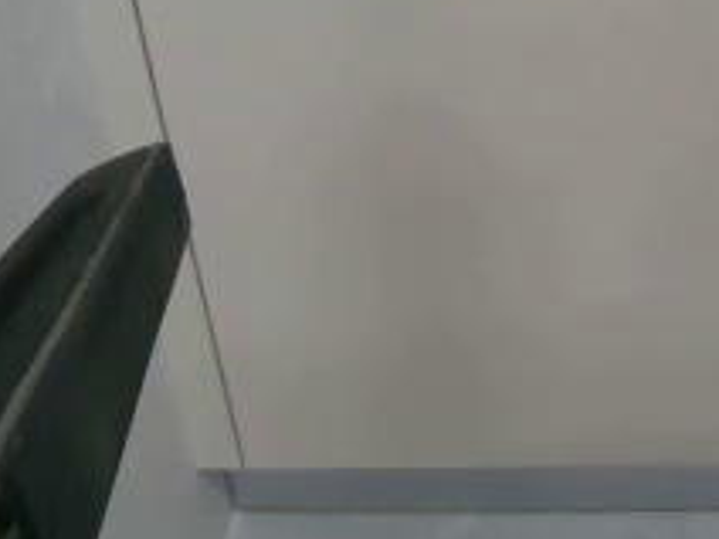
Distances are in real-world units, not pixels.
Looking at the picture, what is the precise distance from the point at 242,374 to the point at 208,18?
261 mm

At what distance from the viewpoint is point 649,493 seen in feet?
2.785

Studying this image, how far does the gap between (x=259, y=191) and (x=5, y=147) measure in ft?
0.521

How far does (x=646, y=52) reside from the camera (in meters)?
0.593

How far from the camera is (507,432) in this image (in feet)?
2.558

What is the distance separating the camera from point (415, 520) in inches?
34.86

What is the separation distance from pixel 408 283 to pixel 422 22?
0.180 metres

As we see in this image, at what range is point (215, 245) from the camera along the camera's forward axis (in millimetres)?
710

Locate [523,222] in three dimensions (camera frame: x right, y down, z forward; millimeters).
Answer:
(101, -29, 669)

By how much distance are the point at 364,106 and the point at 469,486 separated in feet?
1.184

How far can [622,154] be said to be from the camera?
63.3cm

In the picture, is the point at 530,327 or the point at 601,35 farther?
the point at 530,327

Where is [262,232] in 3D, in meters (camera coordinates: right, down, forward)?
(-0.059, -0.023, 0.697)

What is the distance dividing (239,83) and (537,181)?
18.3cm

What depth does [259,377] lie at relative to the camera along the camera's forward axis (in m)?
0.771

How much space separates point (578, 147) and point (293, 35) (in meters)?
0.175

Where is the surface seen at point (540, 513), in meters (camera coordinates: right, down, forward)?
(0.144, 0.195, 0.871)

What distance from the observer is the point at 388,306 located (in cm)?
72.0

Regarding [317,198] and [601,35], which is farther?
[317,198]

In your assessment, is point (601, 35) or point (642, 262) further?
point (642, 262)

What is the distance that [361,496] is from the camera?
0.888 metres
